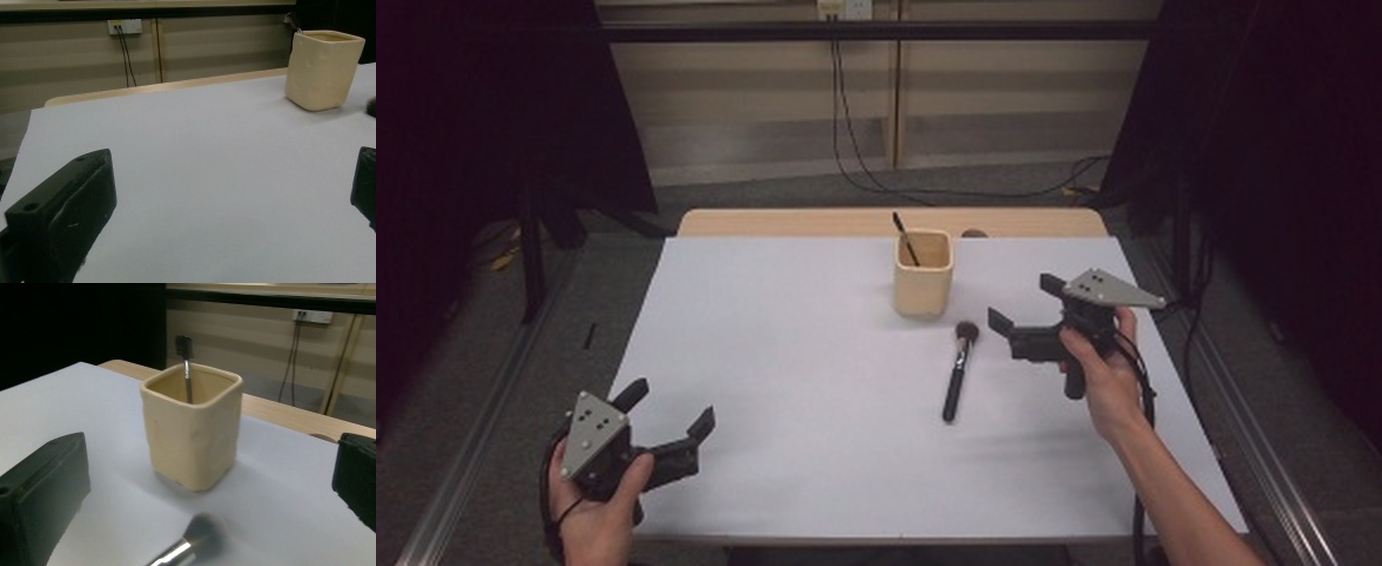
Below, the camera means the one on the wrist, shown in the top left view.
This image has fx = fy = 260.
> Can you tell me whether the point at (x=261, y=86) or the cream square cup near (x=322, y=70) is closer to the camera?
The cream square cup near (x=322, y=70).
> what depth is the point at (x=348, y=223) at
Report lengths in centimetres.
21.5 cm.
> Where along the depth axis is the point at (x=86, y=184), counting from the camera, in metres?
0.076 m.
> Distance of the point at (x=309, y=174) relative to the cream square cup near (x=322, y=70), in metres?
0.170 m.
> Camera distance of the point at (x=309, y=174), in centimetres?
27.1 cm.
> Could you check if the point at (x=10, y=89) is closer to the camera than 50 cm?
No.
